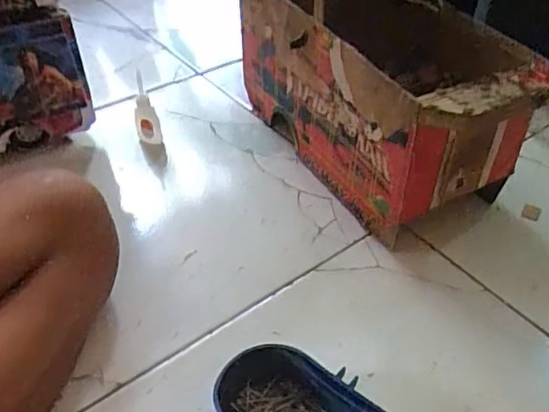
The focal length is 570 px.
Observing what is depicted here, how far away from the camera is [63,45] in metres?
0.675

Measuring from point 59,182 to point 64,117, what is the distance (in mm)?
240

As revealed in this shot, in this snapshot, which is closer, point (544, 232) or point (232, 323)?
point (232, 323)

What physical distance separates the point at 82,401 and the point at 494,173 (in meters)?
0.458

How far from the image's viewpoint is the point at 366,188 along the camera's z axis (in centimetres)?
58.7

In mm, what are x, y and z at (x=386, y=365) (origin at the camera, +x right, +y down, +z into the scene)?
(99, 141, 486)

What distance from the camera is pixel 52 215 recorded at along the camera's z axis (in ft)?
1.570

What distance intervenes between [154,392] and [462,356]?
0.887 ft

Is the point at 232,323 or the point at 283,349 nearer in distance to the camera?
the point at 283,349

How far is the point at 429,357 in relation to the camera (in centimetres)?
49.3

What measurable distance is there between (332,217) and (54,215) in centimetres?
27.8

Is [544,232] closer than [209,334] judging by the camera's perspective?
No

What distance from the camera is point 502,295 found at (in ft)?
1.781

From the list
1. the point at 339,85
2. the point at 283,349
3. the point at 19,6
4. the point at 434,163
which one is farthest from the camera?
the point at 19,6

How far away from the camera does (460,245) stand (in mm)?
592

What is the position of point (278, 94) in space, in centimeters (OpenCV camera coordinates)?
(0.7, -13.7, 72.7)

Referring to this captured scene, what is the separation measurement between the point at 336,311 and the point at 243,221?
0.169 m

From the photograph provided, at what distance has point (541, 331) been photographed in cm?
51.1

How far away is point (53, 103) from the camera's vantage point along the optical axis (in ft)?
2.285

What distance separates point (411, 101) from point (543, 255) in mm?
245

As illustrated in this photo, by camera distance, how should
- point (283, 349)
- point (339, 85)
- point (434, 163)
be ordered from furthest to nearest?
point (339, 85), point (434, 163), point (283, 349)

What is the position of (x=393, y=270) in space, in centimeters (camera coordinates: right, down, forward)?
(12.1, 6.5, 56.5)

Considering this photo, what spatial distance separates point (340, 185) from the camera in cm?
63.6
